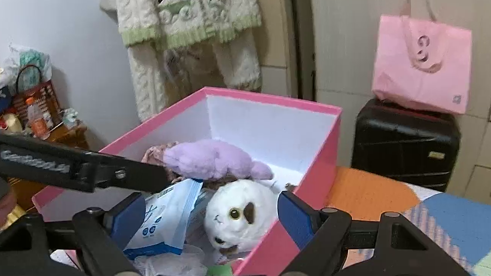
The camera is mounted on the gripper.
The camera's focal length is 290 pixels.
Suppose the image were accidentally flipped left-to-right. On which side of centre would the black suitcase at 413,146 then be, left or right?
left

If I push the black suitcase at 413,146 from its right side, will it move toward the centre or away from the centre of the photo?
toward the centre

